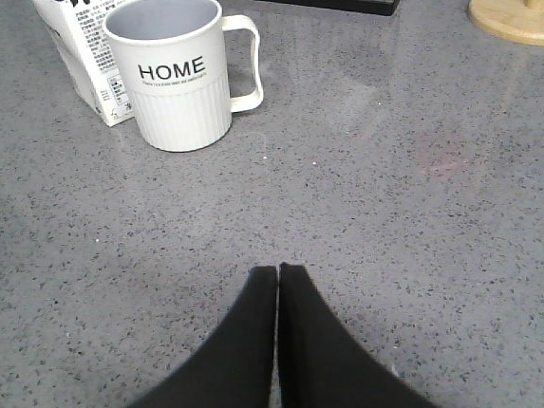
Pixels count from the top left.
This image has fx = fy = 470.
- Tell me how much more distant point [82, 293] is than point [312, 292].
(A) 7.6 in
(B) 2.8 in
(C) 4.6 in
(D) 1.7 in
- A
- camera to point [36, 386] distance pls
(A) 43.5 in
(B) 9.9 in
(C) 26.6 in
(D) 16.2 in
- B
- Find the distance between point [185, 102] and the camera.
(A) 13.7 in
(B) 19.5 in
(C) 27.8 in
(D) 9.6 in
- A
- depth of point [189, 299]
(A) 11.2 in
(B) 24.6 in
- A
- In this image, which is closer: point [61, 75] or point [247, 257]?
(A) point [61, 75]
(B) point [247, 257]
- B
